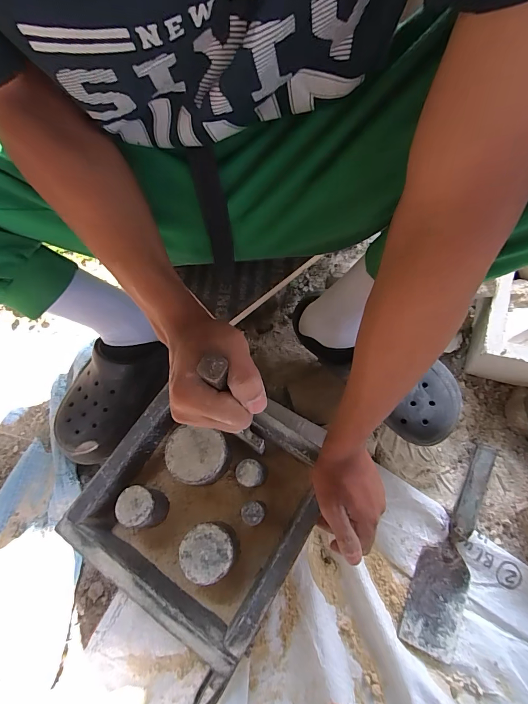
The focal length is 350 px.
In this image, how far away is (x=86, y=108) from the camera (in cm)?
24.0

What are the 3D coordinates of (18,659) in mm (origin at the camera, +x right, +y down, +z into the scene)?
(-299, 374, 420)

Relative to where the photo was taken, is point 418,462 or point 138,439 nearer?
point 138,439

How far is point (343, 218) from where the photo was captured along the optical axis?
1.040 ft

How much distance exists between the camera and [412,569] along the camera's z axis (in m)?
0.450

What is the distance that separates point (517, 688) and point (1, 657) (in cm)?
61.4

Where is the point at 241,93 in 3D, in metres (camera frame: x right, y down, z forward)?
(-0.014, -0.164, 0.220)

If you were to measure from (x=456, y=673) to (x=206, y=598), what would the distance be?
1.026 feet

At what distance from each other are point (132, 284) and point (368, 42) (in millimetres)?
227

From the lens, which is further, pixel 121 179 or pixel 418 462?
pixel 418 462

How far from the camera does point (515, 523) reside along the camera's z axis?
1.528 feet

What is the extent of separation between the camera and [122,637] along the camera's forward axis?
43.4cm

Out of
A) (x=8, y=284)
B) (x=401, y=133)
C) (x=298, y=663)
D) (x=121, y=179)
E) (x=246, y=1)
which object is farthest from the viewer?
(x=298, y=663)

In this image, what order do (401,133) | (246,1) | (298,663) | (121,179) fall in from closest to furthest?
(246,1), (401,133), (121,179), (298,663)

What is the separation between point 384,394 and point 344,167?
0.620 feet

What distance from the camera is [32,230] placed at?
14.76 inches

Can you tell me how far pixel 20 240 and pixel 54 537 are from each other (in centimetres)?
39.5

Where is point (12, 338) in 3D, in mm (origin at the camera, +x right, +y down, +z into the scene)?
(-444, -25, 609)

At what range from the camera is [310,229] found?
1.137 ft

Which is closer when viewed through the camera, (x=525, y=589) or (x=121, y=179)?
(x=121, y=179)

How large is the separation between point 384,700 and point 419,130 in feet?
1.876

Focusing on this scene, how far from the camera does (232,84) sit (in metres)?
0.214

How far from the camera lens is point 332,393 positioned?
1.728 feet
